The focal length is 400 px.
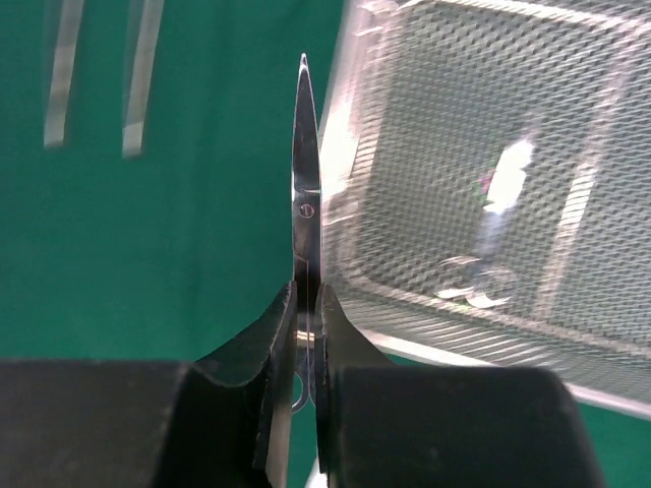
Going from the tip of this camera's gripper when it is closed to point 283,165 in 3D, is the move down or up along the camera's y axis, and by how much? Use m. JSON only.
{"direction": "up", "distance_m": 0.081}

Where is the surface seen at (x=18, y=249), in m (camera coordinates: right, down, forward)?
(-0.272, 0.000, 0.349)

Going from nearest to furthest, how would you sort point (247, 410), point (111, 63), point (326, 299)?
point (247, 410) → point (326, 299) → point (111, 63)

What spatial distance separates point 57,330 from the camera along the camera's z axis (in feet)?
1.171

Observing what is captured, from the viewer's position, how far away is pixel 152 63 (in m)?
0.303

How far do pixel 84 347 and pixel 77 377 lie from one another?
386 millimetres

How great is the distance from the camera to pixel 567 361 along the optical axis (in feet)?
0.917

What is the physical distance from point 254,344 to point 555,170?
264 mm

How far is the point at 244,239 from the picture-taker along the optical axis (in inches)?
12.40

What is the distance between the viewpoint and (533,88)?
10.44 inches

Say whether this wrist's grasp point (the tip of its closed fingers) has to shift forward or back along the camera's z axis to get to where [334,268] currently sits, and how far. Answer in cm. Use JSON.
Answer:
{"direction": "forward", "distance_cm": 15.7}

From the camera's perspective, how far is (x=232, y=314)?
328mm

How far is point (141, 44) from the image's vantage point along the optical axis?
30.1 cm

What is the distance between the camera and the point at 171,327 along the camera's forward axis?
0.338m

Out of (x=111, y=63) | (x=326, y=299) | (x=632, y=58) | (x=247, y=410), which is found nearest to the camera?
(x=247, y=410)

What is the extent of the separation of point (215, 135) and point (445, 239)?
0.190m

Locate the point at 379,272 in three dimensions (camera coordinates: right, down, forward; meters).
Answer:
(0.041, 0.017, 0.302)

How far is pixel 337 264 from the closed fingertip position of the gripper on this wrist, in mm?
157

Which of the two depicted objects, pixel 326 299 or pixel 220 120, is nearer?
pixel 326 299

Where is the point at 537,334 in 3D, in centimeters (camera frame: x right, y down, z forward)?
(15.5, 6.2, 29.0)

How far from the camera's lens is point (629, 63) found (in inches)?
10.03

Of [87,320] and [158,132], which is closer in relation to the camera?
[158,132]

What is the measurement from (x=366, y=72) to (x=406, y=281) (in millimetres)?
153

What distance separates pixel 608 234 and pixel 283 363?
27.1 centimetres

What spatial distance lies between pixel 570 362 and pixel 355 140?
0.220 m

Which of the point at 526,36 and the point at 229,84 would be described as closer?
the point at 526,36

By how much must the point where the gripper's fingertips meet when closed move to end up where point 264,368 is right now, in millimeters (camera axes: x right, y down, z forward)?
(-6, 7, -71)
